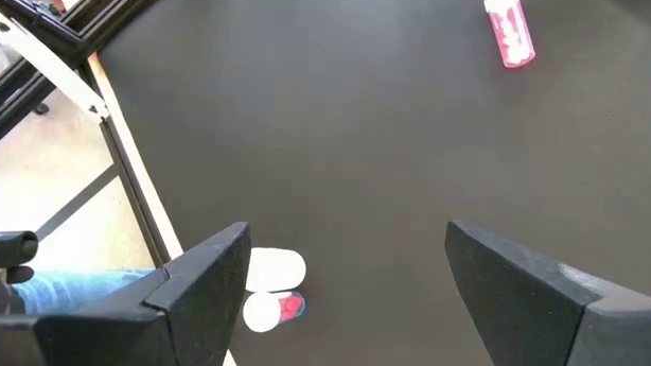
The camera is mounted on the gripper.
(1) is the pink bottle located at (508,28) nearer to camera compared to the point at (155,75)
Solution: yes
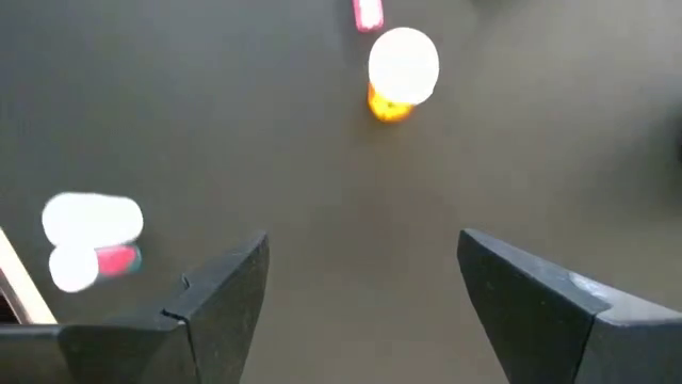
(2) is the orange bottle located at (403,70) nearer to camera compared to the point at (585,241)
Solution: yes
